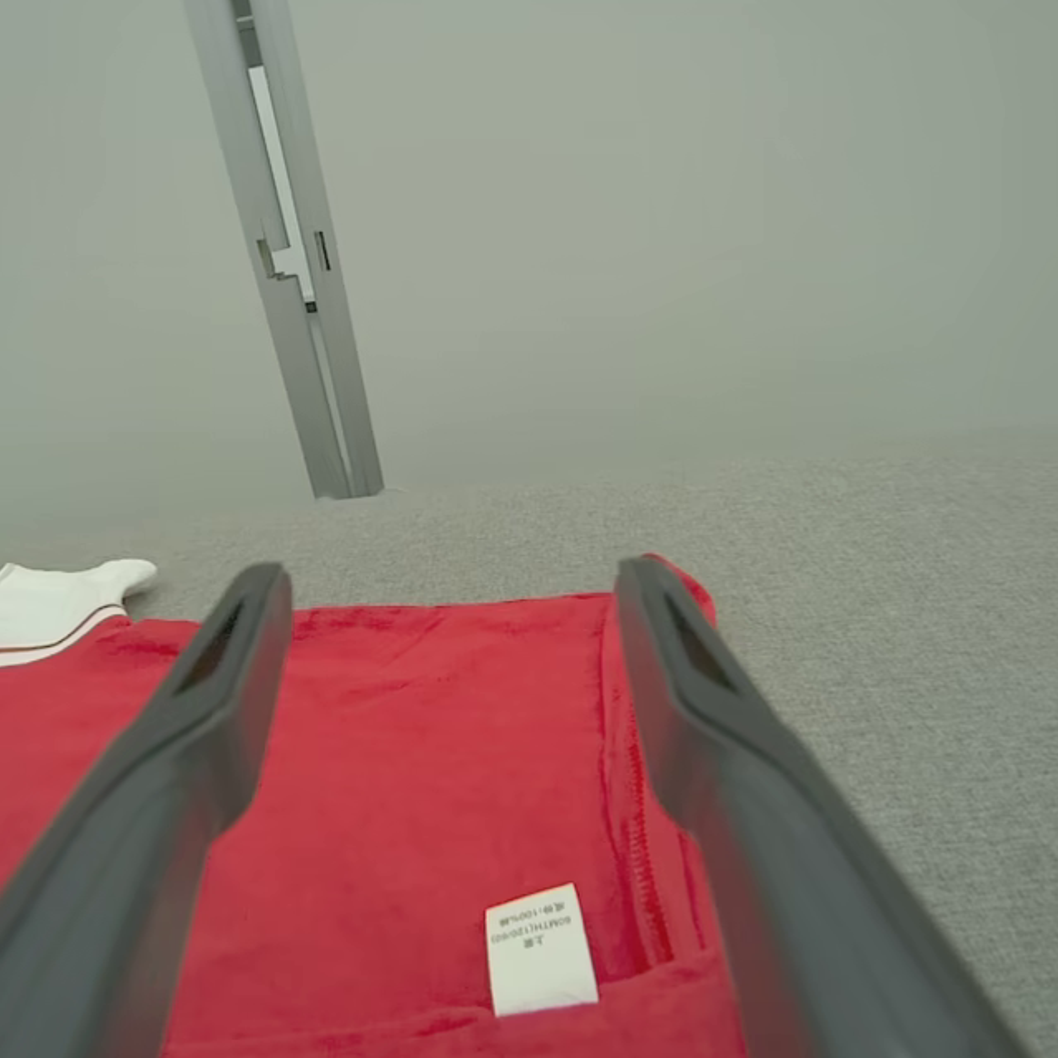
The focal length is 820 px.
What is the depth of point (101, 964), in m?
0.059
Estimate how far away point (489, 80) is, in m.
0.680
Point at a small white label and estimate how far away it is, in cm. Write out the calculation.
Location: (530, 926)
Edge pixels: (530, 896), (547, 1008)
Apparent size = √((547 - 530)² + (1008 - 896)²) = 113 px
Actual size ≈ 2.8 cm
Distance = focal length · actual size / apparent size = 820 · 2.8 / 113 = 20.3 cm
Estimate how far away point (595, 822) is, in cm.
25.8
